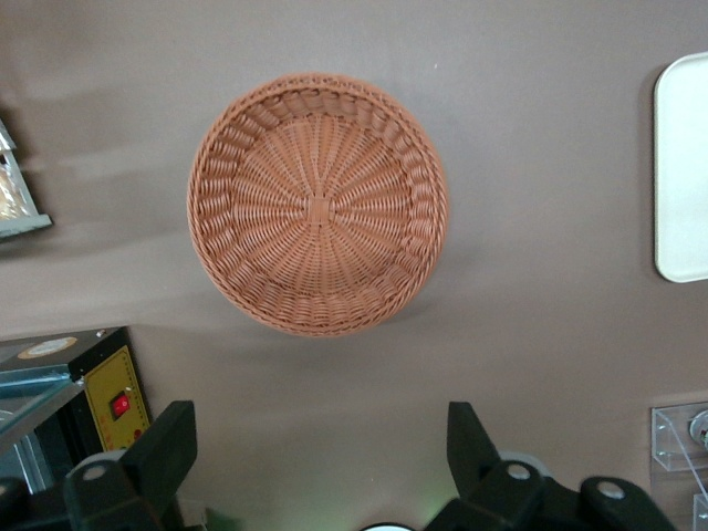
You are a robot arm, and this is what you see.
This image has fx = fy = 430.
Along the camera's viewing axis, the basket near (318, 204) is 0.52 m out.
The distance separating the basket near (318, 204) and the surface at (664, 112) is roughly 0.42 m.
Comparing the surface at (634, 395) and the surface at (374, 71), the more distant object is the surface at (634, 395).
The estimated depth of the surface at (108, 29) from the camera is 0.49 m.
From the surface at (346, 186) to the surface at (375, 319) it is 0.16 m.
